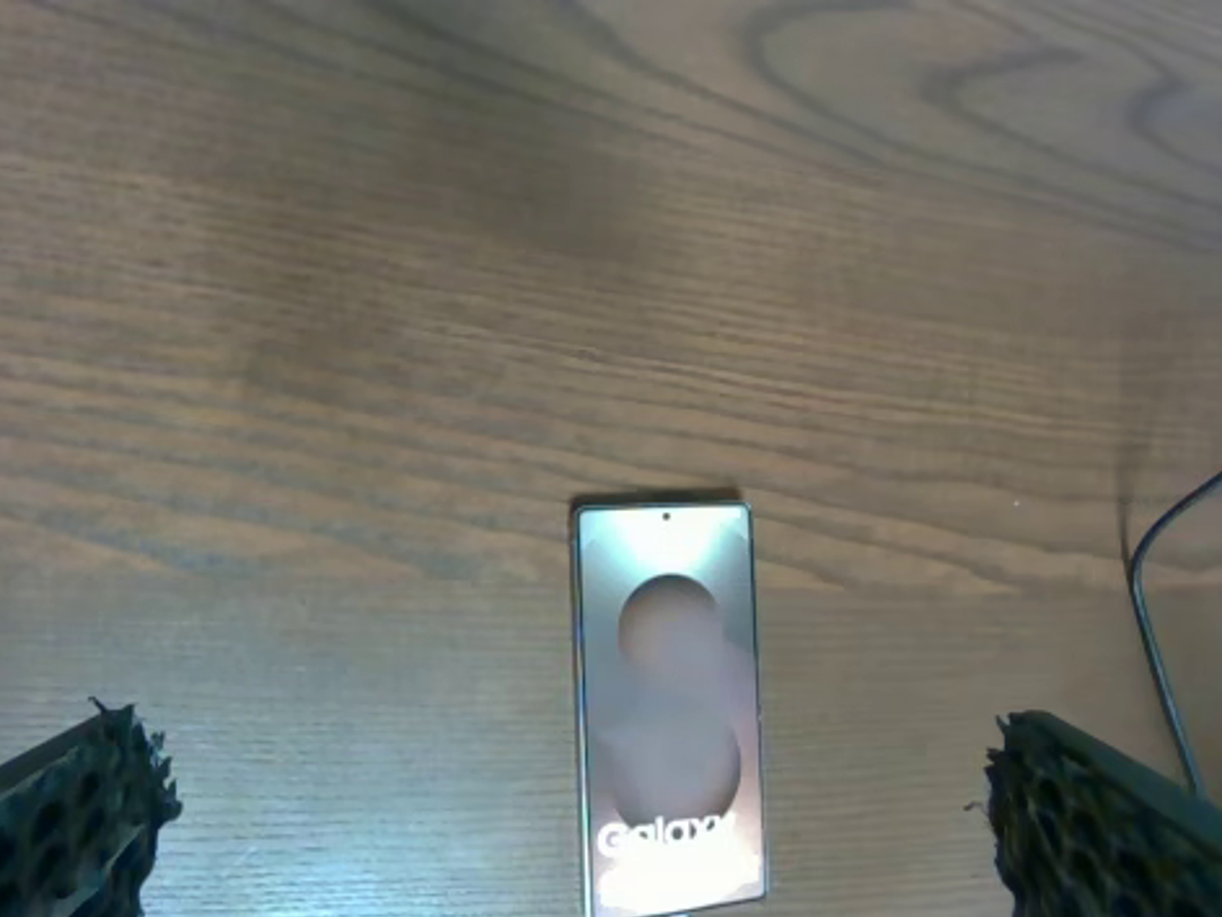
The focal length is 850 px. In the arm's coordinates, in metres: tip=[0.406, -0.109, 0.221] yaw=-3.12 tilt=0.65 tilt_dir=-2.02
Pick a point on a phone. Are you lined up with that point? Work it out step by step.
Phone: at (661, 555)
Spot straight below the gripper: (356, 625)
Gap right in the image: about 0.116 m
Gap up in the image: about 0.027 m
Image right, in the arm's axes = (cos(yaw), sin(yaw)) = (cos(-3.12), sin(-3.12)) = (-1.000, -0.022)
Image up, in the arm's axes = (-sin(yaw), cos(yaw)) = (0.022, -1.000)
Move = gap right * image right + gap up * image up = 0.116 * (-1.000, -0.022) + 0.027 * (0.022, -1.000) = (-0.115, -0.030) m
Goal = tip + move = (0.406, -0.109) + (-0.115, -0.030) = (0.291, -0.139) m
Length of the move = sqrt((-0.115)^2 + (-0.030)^2) = 0.119 m
Lined up (within 0.02 m)? 0.119 >= 0.02, so no
